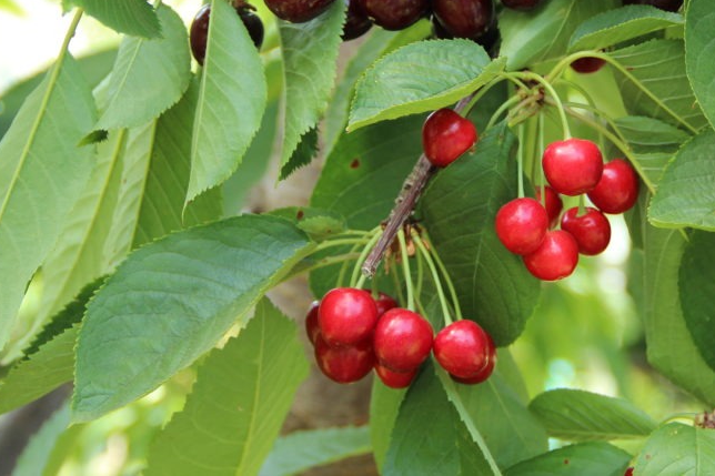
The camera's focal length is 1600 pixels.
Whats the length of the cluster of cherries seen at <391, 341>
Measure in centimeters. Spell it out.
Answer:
six centimetres
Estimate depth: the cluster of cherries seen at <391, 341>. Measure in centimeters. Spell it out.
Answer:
forty-six centimetres
